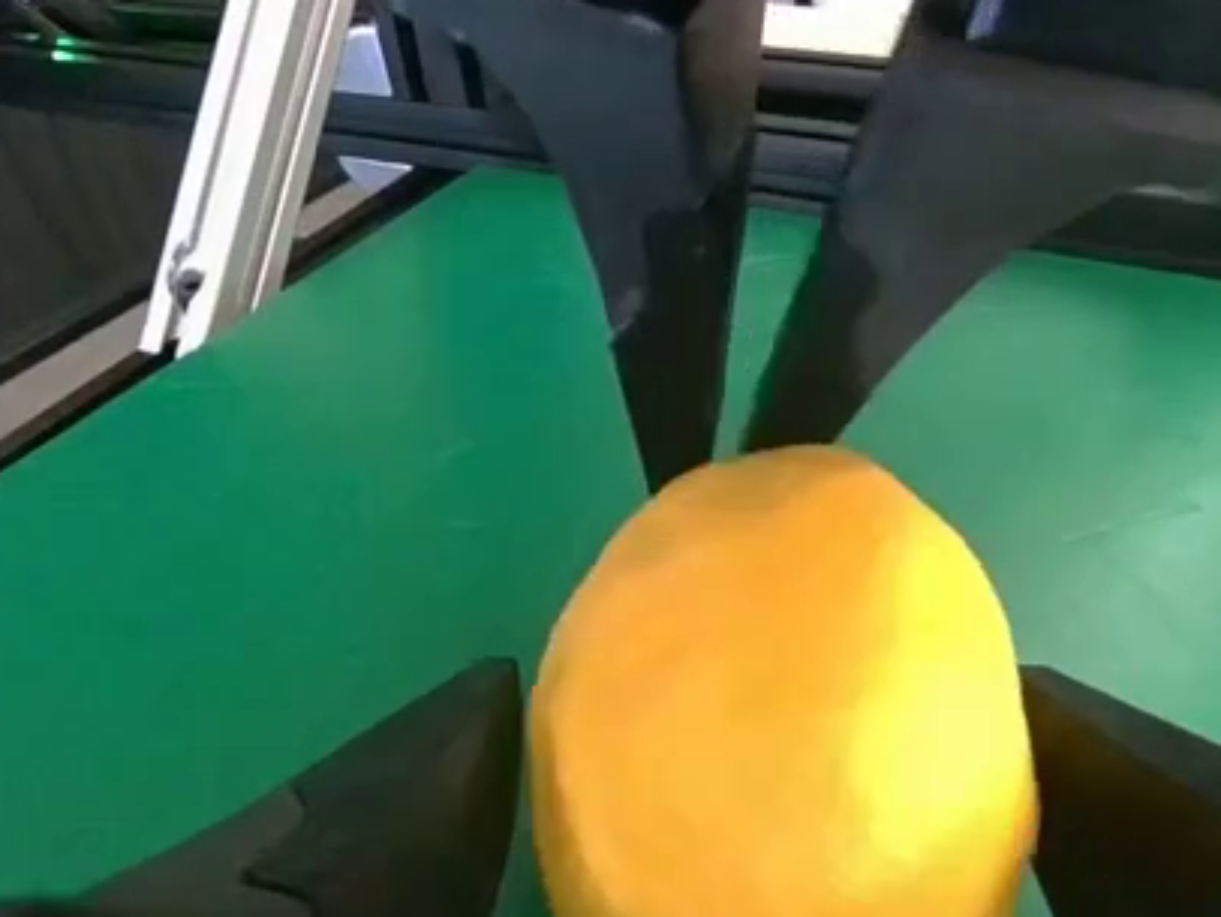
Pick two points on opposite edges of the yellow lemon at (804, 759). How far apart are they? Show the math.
True span ≈ 4.4 cm
Edges: (533, 759), (1030, 759)
Apparent span = 1030 − 533 = 497 px
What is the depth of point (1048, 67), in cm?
8.1
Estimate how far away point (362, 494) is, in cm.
17.6
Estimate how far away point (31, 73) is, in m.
0.355
